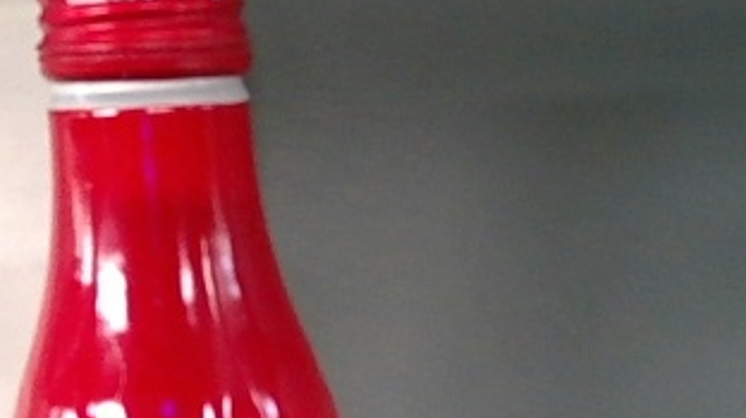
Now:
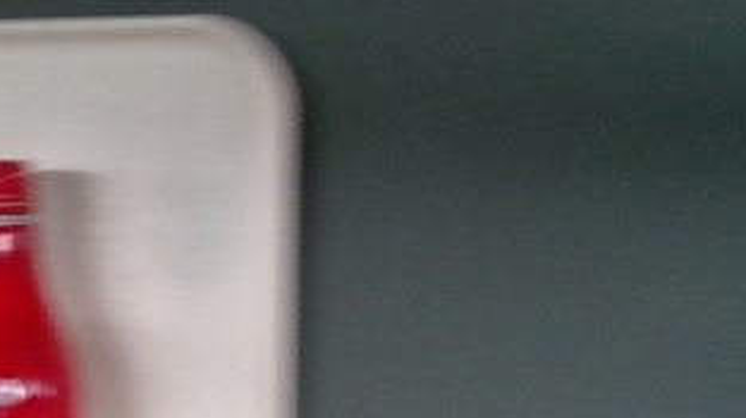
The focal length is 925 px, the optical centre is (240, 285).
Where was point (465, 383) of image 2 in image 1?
[441, 361]
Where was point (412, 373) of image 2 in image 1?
[380, 354]
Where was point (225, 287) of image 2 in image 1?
hidden
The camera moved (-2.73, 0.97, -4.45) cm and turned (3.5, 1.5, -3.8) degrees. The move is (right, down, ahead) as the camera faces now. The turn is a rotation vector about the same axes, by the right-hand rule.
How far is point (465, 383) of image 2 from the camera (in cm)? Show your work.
Match in image 1: (441, 361)
Lens distortion: small
Corrected for the turn = (441, 361) rotated by (-3.5, -1.5, 3.8) degrees = (410, 430)
Parallax in x = 410 - 465 = -55 px
Pixels from centre = 410 - 240 = 170 px
Depth = (focal length · move right - pixels from centre · move ahead) / parallax = (925 · (-2.73) - 170 · (-4.45)) / (-55) = (-2525.25 - (-756.5)) / (-55) = -1768.75 / (-55) = 32.2 cm
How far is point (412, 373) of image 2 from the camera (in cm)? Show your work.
Match in image 1: (380, 354)
Lens distortion: small
Corrected for the turn = (380, 354) rotated by (-3.5, -1.5, 3.8) degrees = (349, 419)
Parallax in x = 349 - 412 = -63 px
Pixels from centre = 349 - 240 = 109 px
Depth = (focal length · move right - pixels from centre · move ahead) / parallax = (925 · (-2.73) - 109 · (-4.45)) / (-63) = (-2525.25 - (-485.05)) / (-63) = -2040.2 / (-63) = 32.4 cm
